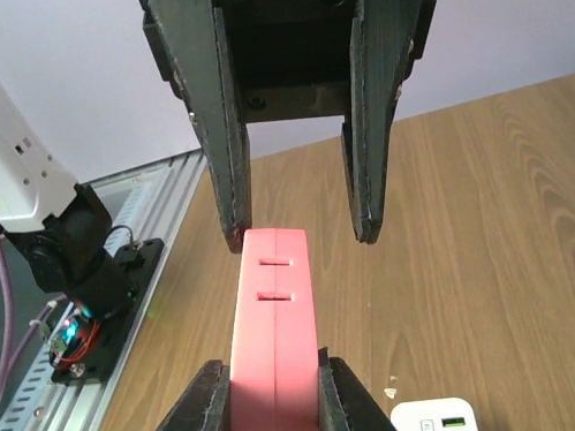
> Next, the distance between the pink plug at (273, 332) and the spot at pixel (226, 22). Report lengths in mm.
Just about 108 mm.
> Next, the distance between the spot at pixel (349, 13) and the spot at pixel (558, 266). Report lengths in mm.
Just about 298 mm.
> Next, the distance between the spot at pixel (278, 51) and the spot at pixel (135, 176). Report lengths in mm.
Just about 638 mm.
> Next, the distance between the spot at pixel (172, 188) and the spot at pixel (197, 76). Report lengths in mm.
Just about 574 mm.
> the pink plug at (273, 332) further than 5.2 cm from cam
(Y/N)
Y
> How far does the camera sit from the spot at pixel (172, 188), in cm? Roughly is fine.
Roughly 68 cm.
